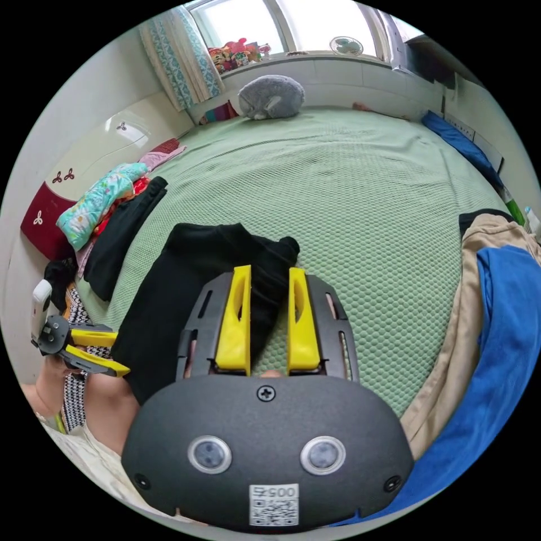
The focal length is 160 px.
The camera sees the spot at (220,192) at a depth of 29.8 cm.
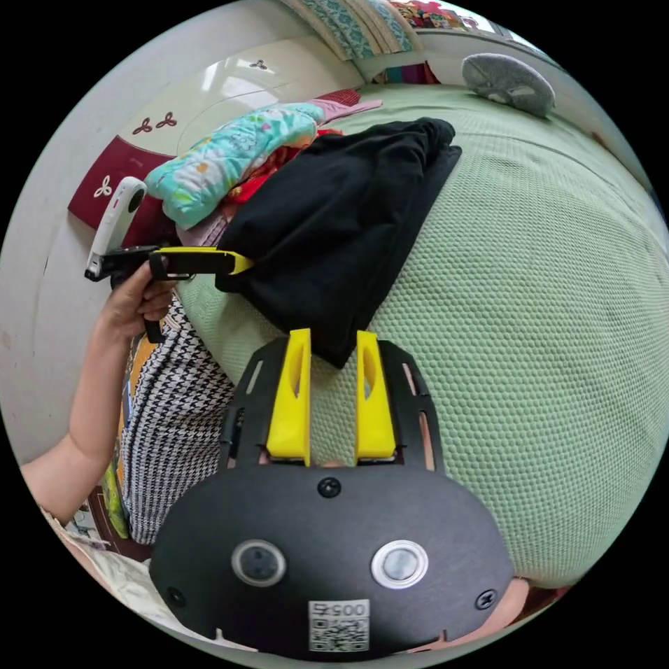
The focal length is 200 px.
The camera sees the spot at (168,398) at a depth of 42.4 cm.
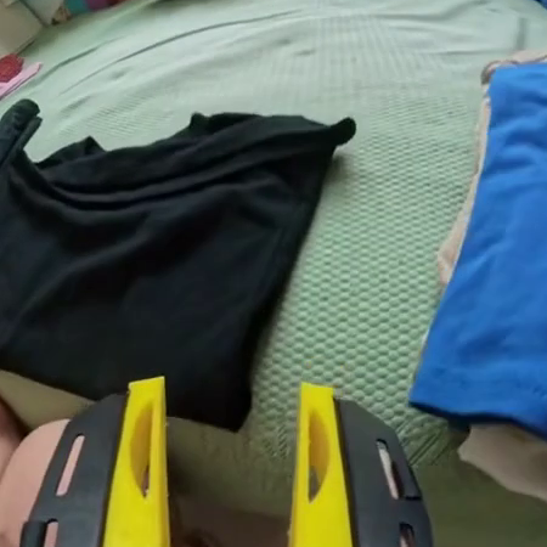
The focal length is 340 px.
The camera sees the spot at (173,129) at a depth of 38.2 cm.
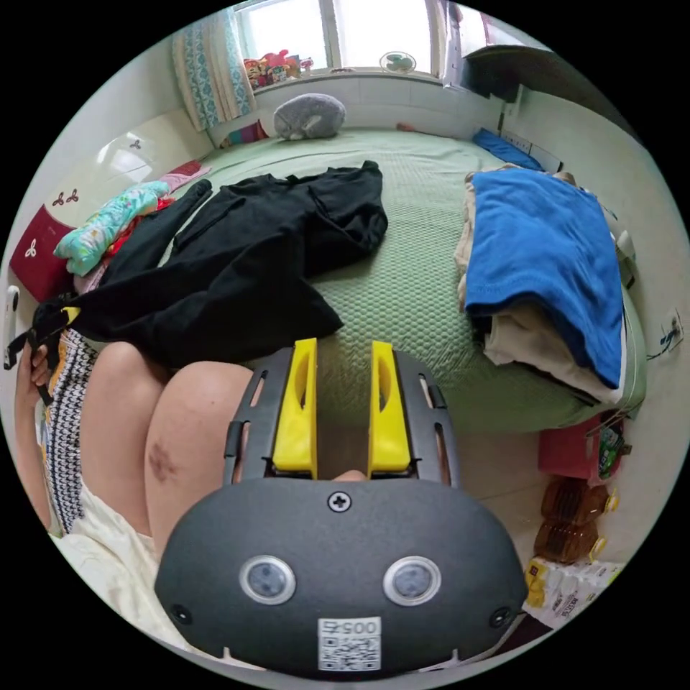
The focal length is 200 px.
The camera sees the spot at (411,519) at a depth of 4.0 cm.
